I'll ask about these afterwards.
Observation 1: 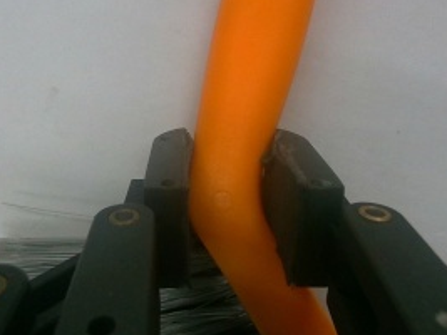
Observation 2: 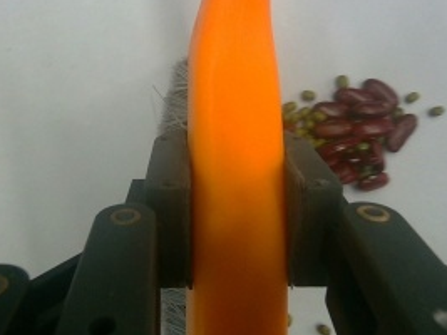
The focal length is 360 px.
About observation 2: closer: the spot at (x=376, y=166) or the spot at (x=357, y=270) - The spot at (x=357, y=270)
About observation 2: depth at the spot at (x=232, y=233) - 3.3 inches
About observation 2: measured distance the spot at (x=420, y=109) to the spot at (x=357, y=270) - 4.4 inches
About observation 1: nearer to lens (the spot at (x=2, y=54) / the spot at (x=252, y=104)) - The spot at (x=252, y=104)
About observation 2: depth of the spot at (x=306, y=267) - 3.3 inches
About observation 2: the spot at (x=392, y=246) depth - 2.6 inches
